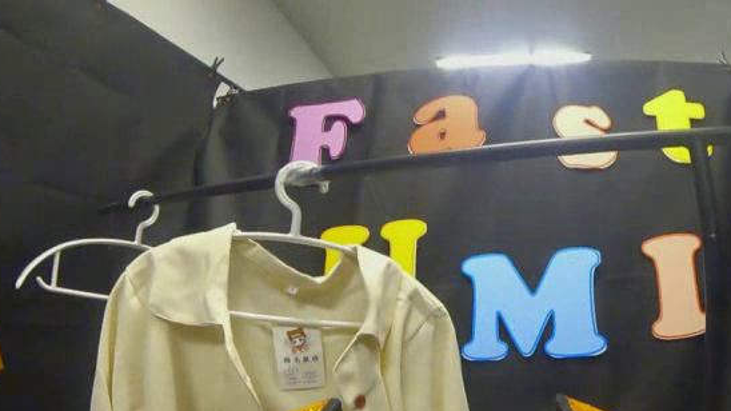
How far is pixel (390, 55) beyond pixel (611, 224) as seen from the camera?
247 centimeters farther.

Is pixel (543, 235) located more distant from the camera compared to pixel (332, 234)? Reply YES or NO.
NO.

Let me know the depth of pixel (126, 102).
Its depth is about 117 centimeters.

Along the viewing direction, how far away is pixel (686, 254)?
Estimated at 81 centimeters.

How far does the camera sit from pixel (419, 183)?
The camera is 115 centimeters from pixel (419, 183).

